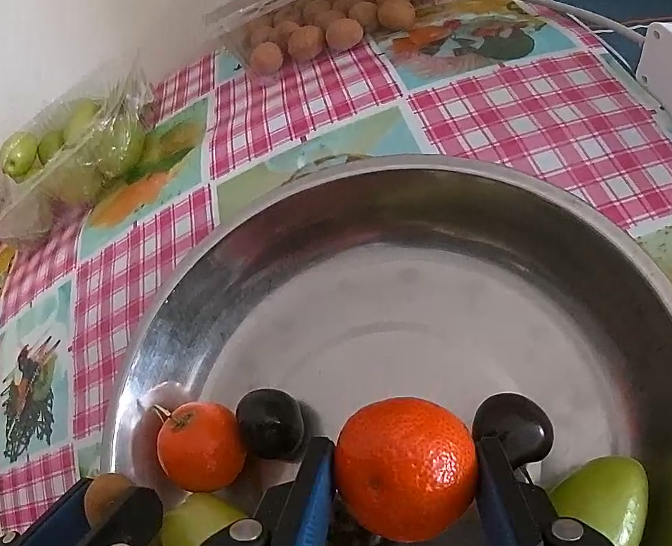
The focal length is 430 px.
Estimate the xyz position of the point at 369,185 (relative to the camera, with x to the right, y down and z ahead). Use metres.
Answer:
(0.013, -0.036, 0.174)

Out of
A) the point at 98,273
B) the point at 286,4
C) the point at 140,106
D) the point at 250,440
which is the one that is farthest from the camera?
the point at 140,106

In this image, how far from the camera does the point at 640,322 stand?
0.116 m

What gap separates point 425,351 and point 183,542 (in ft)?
0.383

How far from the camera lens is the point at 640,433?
0.364ft

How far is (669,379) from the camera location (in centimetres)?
10.3

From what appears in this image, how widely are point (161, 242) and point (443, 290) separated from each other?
6.68 inches

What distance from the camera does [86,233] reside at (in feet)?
0.934

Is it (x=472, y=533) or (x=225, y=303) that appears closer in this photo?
(x=472, y=533)

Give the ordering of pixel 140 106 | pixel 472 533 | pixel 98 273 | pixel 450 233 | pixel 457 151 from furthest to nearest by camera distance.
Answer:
1. pixel 140 106
2. pixel 98 273
3. pixel 457 151
4. pixel 450 233
5. pixel 472 533

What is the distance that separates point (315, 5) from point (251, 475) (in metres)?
0.269

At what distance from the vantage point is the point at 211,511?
0.130 meters

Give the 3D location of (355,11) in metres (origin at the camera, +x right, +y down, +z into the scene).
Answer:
(0.006, -0.187, 0.266)

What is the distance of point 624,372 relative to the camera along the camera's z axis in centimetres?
12.2

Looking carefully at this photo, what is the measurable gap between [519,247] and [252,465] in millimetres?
139

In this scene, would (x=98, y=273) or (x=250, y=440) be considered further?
(x=98, y=273)

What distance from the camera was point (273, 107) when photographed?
0.267 metres

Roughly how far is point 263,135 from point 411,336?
16.0 cm

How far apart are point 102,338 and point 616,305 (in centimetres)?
26.2

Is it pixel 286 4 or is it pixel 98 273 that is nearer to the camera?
pixel 286 4

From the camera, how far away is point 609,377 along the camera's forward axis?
12.6 cm

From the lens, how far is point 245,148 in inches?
9.99

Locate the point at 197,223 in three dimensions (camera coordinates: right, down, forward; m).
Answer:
(-0.080, -0.030, 0.241)
